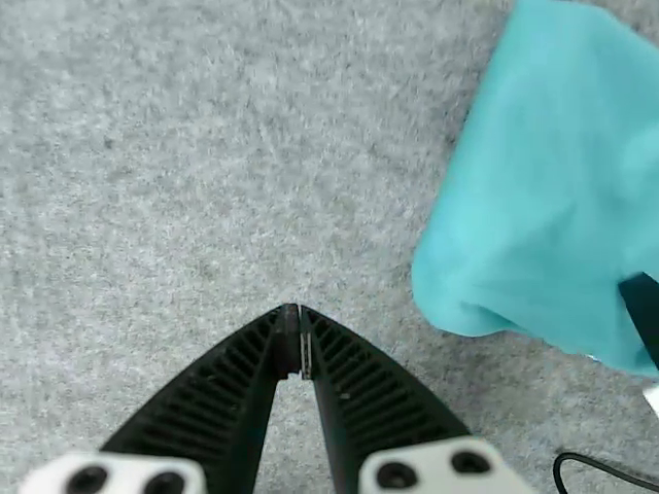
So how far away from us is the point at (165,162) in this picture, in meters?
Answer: 0.213m
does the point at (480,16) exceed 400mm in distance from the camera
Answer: no
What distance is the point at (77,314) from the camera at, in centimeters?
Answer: 23.4cm
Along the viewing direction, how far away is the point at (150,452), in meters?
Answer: 0.079m
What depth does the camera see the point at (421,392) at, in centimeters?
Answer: 9.3cm
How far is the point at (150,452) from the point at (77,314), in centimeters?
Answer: 17.9cm
